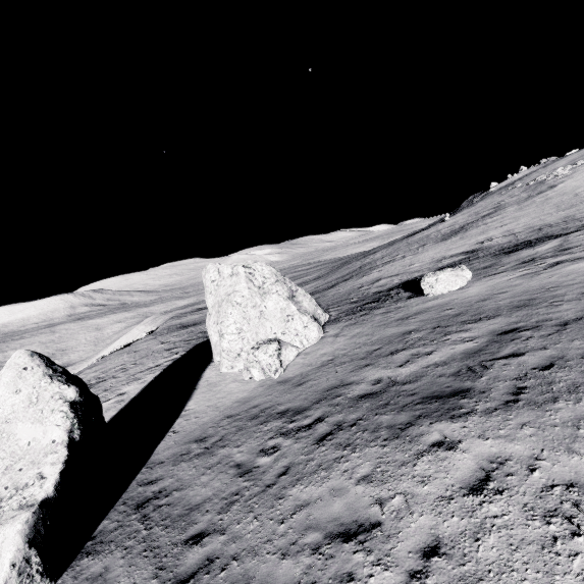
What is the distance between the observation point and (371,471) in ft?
23.0

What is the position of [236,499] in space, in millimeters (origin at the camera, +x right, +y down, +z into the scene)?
(-1378, 5196, 8354)

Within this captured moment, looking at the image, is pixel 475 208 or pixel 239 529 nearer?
pixel 239 529

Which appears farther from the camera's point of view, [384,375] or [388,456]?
[384,375]

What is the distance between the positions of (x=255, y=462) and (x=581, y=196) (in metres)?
39.8

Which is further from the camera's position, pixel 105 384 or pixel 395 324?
pixel 105 384

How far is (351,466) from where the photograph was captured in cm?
744

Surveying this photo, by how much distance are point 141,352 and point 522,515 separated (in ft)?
135

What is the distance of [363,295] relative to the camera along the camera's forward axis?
25.3 meters

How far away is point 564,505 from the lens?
4871 mm

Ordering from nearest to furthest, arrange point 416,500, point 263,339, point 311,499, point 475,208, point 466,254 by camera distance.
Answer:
point 416,500, point 311,499, point 263,339, point 466,254, point 475,208

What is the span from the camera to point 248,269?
17.8 metres

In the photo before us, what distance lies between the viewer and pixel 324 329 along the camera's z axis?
1948cm

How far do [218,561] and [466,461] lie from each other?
208 inches

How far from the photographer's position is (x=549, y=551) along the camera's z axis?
4460mm

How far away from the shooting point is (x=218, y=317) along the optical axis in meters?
16.6

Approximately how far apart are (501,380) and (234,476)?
24.6 ft

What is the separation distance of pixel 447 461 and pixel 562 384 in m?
3.31

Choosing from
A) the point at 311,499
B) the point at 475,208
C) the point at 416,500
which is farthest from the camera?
the point at 475,208

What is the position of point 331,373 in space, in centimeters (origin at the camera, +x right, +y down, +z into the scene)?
(159, 327, 1321)

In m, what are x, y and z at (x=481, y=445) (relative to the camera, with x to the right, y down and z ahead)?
(3.63, 2.94, 6.34)

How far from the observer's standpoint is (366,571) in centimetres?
522

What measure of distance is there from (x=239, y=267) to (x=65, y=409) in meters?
9.86
